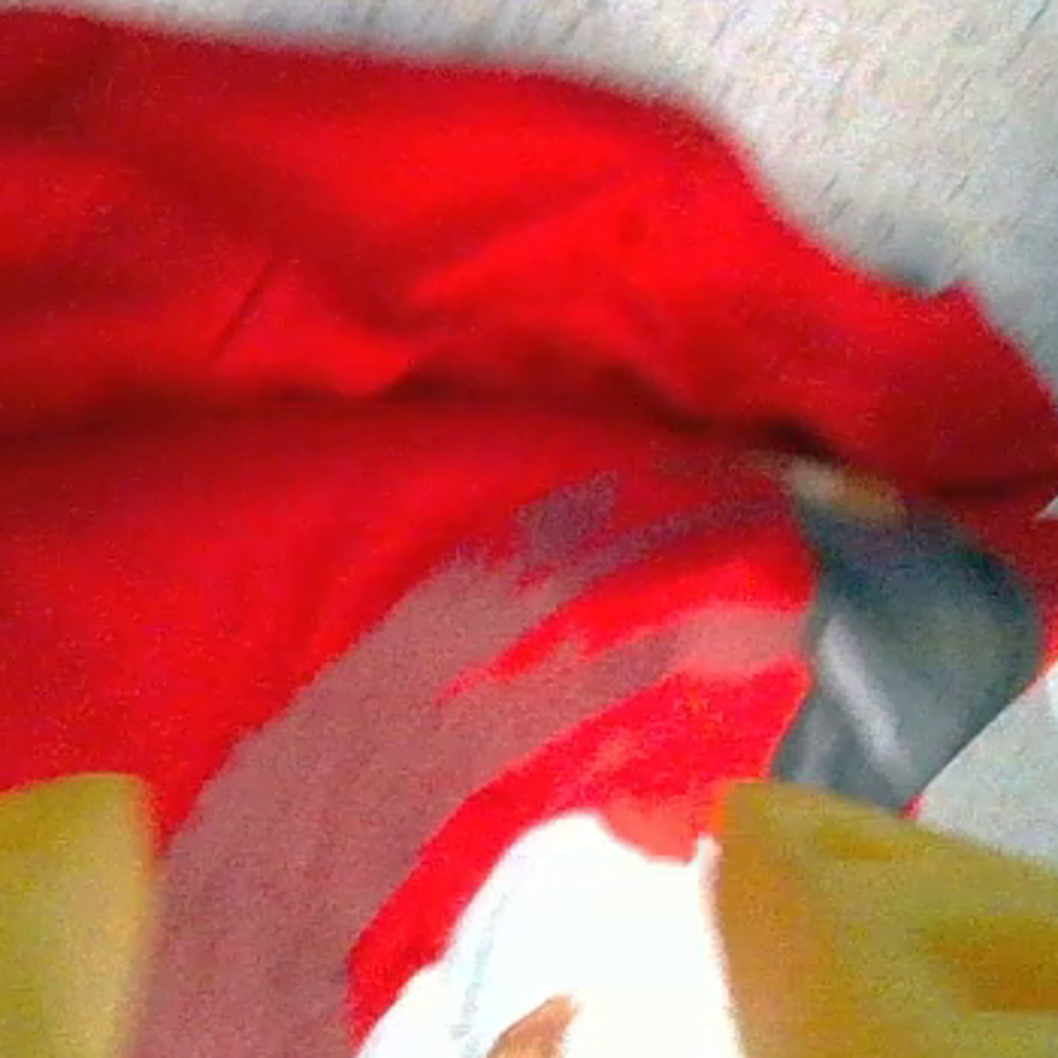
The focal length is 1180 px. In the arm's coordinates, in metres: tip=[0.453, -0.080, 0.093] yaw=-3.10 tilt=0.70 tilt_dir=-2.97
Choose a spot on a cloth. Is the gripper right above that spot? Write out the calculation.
Cloth: pixel (264, 430)
Spot straight below the gripper: (143, 593)
Gap right in the image: about 0.020 m
Gap up in the image: about 0.012 m
Image right, in the arm's axes = (cos(yaw), sin(yaw)) = (cos(-3.10), sin(-3.10)) = (-0.999, -0.042)
Image up, in the arm's axes = (-sin(yaw), cos(yaw)) = (0.042, -0.999)
Move = gap right * image right + gap up * image up = 0.020 * (-0.999, -0.042) + 0.012 * (0.042, -0.999) = (-0.019, -0.013) m
Target = tip + move = (0.453, -0.080) + (-0.019, -0.013) = (0.434, -0.093) m
Length of the move = sqrt((-0.019)^2 + (-0.013)^2) = 0.023 m
Lined up (within 0.02 m)? 0.023 >= 0.02, so no
